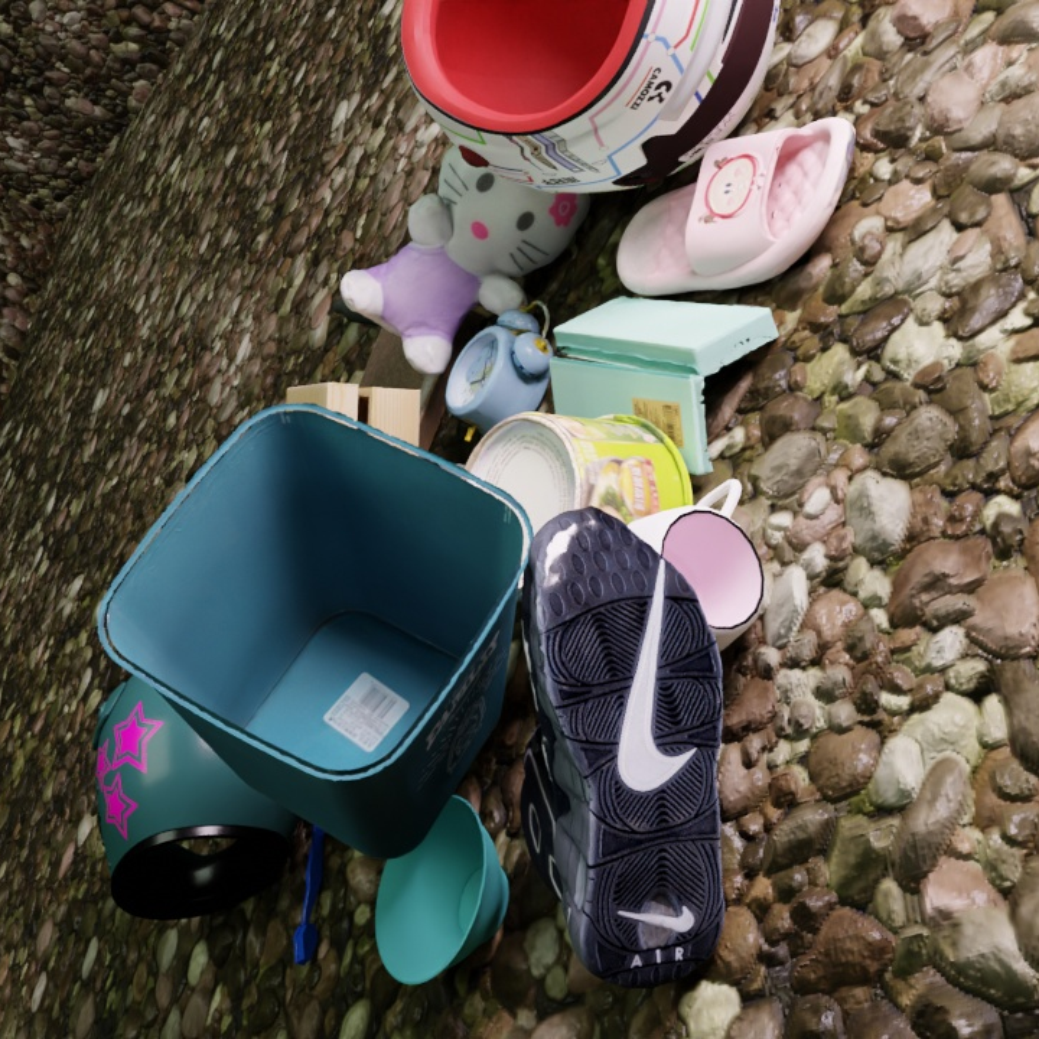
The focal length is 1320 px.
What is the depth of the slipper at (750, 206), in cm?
91.0
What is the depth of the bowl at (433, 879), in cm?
86.8
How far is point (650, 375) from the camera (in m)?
0.885
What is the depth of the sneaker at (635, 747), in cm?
74.2
